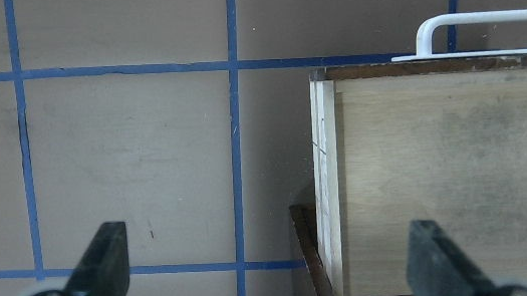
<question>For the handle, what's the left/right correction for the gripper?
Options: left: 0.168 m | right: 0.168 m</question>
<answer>right: 0.168 m</answer>
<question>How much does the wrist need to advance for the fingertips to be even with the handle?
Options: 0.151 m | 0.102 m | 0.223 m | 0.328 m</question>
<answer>0.223 m</answer>
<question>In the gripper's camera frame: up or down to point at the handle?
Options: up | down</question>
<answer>up</answer>
